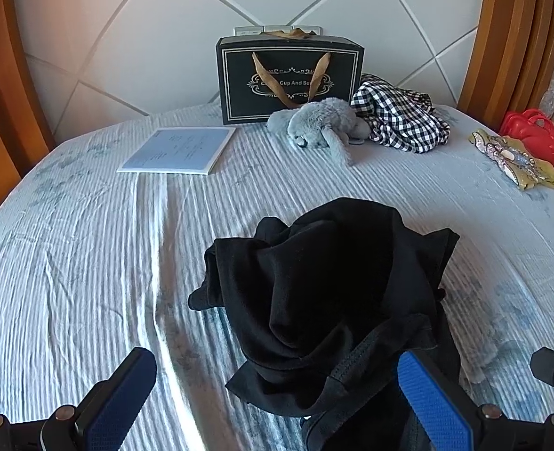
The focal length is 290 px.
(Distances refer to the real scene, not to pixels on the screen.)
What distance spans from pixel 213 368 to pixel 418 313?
0.196 m

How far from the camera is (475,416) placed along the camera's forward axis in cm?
5.5

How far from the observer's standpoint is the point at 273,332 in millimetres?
201

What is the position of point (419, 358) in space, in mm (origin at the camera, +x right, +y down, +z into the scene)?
(53, 47, 89)

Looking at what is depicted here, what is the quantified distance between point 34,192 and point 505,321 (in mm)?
872

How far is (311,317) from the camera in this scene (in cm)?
21.3

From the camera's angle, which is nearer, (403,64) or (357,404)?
(357,404)

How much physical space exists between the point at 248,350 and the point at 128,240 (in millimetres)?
254

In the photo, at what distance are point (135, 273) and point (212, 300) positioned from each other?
0.454ft

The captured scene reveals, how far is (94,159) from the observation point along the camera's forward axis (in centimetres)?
52.1

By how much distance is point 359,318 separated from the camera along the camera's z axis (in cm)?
23.3

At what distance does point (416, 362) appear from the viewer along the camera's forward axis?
0.089m

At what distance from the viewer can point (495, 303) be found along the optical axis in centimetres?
29.5

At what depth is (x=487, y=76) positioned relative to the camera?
76.3cm

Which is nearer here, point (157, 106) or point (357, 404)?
point (357, 404)

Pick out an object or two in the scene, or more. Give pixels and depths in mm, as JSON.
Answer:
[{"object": "grey plush toy", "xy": [315, 128], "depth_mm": 478}, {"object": "checked cloth", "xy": [400, 118], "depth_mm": 518}, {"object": "paper booklet", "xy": [179, 149], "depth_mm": 513}, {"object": "black gift bag", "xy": [289, 77], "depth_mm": 517}, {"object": "pale striped bed", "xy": [66, 276], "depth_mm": 319}, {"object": "crumpled black garment", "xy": [325, 304], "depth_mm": 225}]

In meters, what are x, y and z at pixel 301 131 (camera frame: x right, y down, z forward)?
(0.043, -0.165, 0.487)

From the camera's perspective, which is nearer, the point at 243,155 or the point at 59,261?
the point at 59,261
